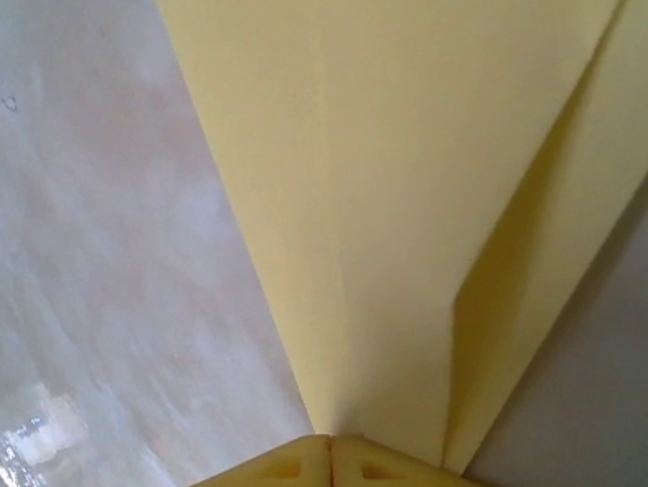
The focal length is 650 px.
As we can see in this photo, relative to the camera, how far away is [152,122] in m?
0.105

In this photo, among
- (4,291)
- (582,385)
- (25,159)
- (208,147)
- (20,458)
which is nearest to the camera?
(582,385)

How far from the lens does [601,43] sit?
0.053 meters

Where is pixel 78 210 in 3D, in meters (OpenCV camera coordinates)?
(-0.051, -0.007, 0.134)

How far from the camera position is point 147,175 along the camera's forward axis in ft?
0.365

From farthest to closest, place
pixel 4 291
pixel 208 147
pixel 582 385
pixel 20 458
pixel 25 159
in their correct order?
pixel 20 458 → pixel 4 291 → pixel 25 159 → pixel 208 147 → pixel 582 385

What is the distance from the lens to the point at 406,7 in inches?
2.54

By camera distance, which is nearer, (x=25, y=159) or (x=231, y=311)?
(x=231, y=311)

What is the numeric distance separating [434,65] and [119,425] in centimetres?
12.1

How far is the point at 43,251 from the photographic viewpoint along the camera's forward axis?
6.06 inches

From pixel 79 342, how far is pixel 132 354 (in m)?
0.026

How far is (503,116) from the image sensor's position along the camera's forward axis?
0.061m

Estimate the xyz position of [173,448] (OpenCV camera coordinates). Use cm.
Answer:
(-3.1, 4.2, 13.4)

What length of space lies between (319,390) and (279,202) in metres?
0.027

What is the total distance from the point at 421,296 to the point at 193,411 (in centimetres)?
6.6

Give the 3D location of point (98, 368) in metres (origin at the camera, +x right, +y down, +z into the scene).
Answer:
(-0.052, 0.029, 0.150)

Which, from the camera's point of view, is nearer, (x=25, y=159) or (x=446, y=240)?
(x=446, y=240)

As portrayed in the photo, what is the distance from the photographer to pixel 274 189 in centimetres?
8.8

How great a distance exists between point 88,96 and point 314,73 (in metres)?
0.059

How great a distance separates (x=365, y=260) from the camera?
0.260ft

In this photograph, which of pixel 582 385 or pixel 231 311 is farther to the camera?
pixel 231 311

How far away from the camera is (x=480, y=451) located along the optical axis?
77mm

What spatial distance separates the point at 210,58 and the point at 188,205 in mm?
25
